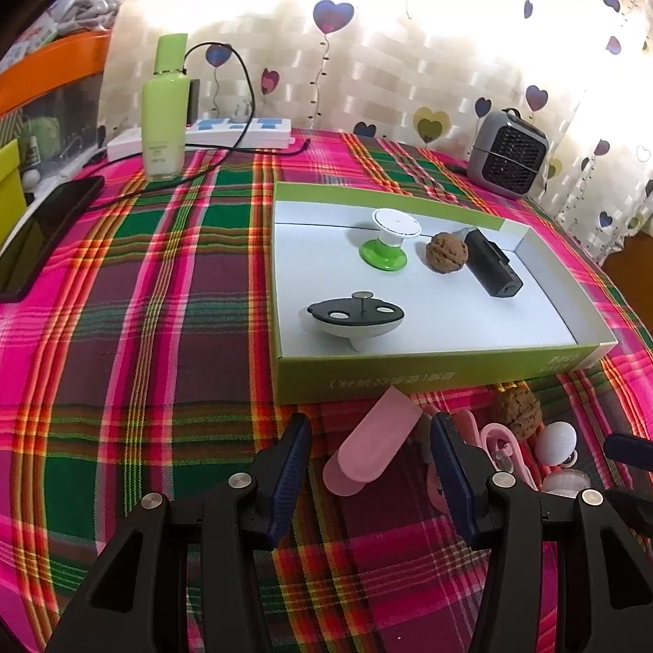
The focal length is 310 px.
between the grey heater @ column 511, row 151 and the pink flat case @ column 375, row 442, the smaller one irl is the pink flat case.
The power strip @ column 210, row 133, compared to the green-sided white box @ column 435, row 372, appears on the left side in the image.
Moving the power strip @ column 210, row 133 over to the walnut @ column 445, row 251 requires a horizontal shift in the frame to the right.
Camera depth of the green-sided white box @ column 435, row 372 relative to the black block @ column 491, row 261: closer.
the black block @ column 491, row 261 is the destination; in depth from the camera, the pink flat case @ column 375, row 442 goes farther
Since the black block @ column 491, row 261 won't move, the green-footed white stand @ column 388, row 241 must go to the right in the image to meet it.
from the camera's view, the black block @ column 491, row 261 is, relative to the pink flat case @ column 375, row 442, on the right.
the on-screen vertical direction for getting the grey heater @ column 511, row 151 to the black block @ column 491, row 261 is down
